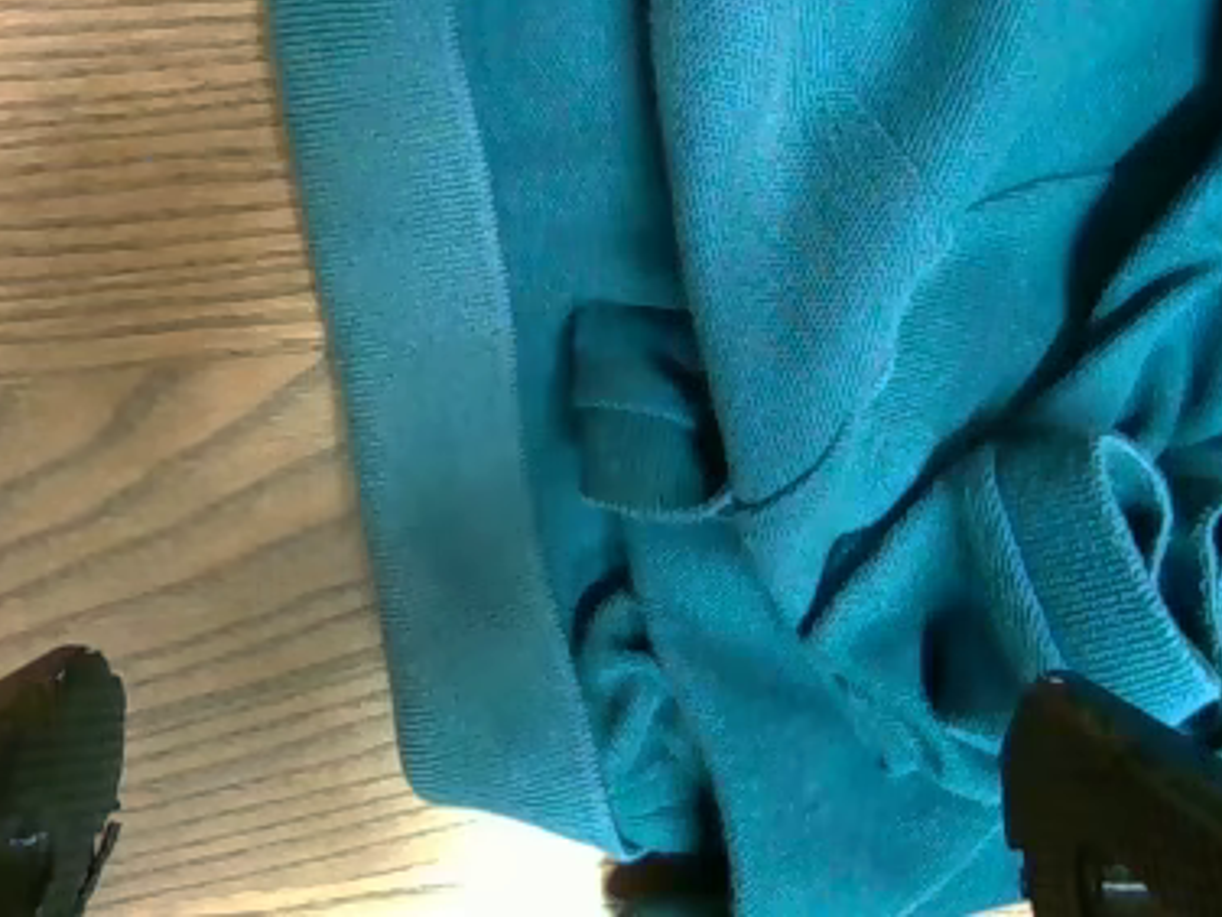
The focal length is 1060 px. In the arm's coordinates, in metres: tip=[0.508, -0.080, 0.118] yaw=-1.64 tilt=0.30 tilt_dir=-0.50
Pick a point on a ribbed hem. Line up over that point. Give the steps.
Ribbed hem: pixel (472, 398)
Where the gripper would land: (496, 405)
Error right in the picture: about -0.004 m
Error up in the picture: about 0.002 m
Picture right, in the arm's axes = (cos(yaw), sin(yaw)) = (cos(-1.64), sin(-1.64)) = (-0.069, -0.998)
Picture up, in the arm's axes = (-sin(yaw), cos(yaw)) = (0.998, -0.069)
Move = error right * picture right + error up * picture up = -0.004 * (-0.069, -0.998) + 0.002 * (0.998, -0.069) = (0.002, 0.004) m
Goal = tip + move = (0.508, -0.080) + (0.002, 0.004) = (0.510, -0.076) m
Distance to move = sqrt(0.002^2 + 0.004^2) = 0.004 m
Lined up before the move (within 0.02 m)? 0.004 < 0.02, so yes
